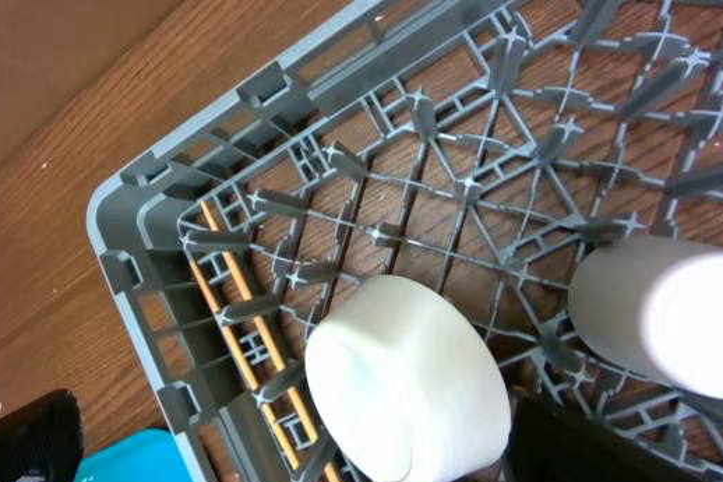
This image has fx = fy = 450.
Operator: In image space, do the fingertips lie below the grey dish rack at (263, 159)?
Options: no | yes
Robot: yes
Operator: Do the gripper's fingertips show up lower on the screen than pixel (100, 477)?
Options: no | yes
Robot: no
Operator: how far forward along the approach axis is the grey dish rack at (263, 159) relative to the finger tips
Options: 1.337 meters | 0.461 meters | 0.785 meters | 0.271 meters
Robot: 0.271 meters
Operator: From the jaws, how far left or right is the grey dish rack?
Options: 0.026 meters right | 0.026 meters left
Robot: 0.026 meters left
